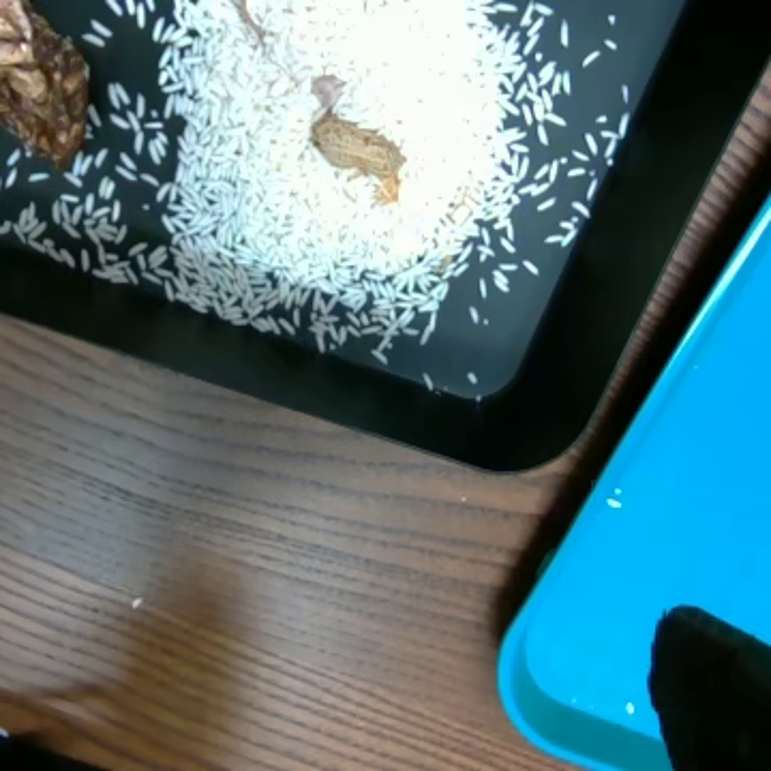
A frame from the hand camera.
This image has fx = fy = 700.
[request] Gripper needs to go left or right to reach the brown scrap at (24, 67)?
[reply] left
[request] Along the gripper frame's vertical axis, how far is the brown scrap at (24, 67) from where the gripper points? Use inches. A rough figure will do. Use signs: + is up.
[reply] 3
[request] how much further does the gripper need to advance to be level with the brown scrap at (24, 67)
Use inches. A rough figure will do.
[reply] 5
